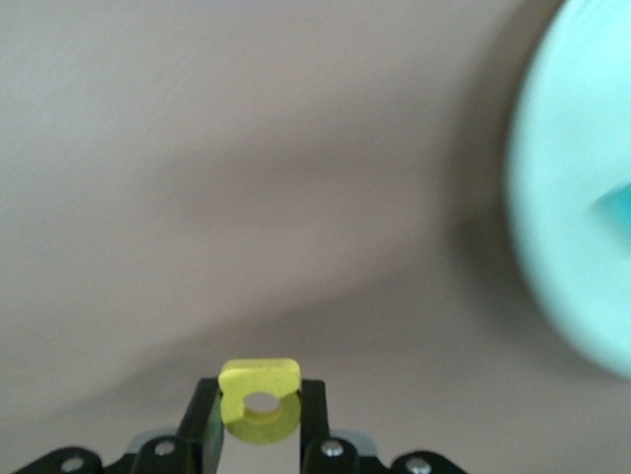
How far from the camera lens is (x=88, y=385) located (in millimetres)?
207

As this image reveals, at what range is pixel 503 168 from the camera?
8.46 inches

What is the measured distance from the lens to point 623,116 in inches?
8.39

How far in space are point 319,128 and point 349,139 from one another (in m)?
0.01

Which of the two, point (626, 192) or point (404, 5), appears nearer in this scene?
point (404, 5)

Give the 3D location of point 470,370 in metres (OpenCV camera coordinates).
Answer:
(0.070, 0.061, 0.234)

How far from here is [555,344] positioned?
0.24m

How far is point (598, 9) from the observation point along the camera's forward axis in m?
0.20

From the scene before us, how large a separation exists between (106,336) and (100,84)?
0.10m

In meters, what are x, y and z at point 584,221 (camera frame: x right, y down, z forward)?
(0.114, -0.007, 0.219)

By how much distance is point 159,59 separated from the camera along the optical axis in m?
0.18

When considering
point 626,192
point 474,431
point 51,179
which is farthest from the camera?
point 474,431

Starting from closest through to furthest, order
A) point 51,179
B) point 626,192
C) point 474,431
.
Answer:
point 51,179
point 626,192
point 474,431

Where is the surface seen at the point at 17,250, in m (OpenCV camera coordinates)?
(-0.115, 0.005, 0.190)

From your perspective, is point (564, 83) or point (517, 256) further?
point (517, 256)

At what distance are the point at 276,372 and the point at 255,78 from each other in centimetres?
11.0

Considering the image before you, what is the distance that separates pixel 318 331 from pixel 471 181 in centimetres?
9.0

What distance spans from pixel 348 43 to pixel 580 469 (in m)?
0.23

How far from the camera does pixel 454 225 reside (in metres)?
0.22

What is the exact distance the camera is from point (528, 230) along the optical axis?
196mm

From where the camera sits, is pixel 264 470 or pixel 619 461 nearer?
pixel 264 470

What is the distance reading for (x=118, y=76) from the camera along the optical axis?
0.603 feet

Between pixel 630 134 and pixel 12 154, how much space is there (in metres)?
0.25
